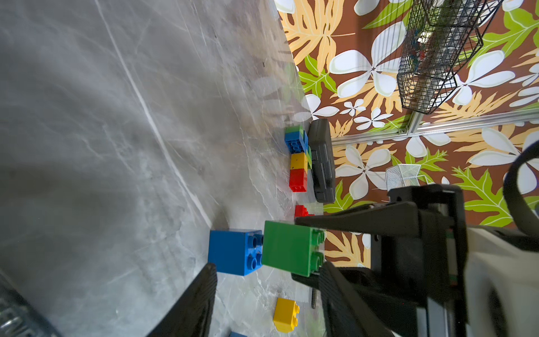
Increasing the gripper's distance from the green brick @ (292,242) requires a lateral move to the left.
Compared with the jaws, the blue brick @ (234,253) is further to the left in the image.
